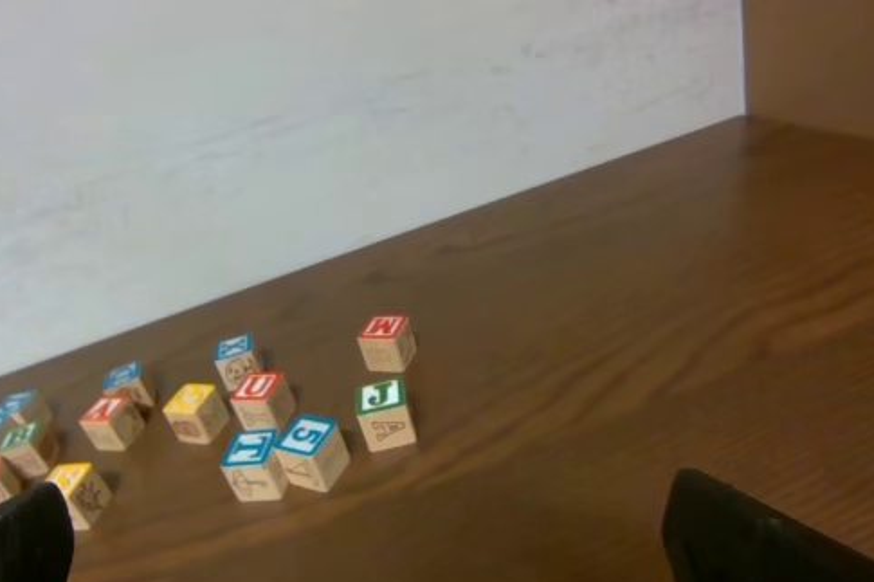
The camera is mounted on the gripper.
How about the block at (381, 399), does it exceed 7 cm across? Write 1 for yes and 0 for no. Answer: 0
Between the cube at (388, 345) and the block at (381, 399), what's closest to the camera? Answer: the block
